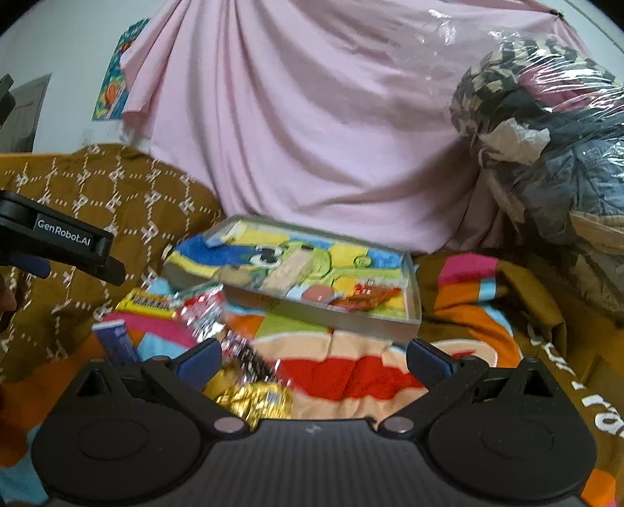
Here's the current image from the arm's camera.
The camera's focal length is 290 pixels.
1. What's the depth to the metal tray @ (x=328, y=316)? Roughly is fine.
approximately 34 centimeters
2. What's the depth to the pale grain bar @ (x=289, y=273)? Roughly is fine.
approximately 40 centimeters
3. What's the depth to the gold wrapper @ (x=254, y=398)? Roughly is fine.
approximately 26 centimeters
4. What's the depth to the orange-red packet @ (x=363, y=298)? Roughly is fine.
approximately 38 centimeters
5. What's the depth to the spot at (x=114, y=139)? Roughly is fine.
approximately 66 centimeters
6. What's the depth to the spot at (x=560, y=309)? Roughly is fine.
approximately 33 centimeters
